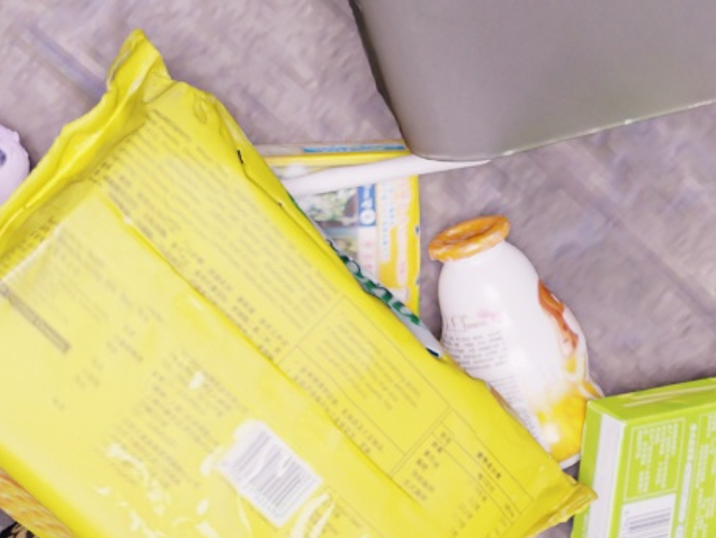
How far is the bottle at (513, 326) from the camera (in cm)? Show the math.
Edge pixels: (432, 238), (580, 452)
Real span ≈ 11.0 cm
Span in pixels = √((580 - 432)² + (452 - 238)²) = 260 px
Focal length ≈ 1440 px
Distance from the camera = focal length × real span / span in pixels = 1440 × 11.0 / 260 = 60.9 cm
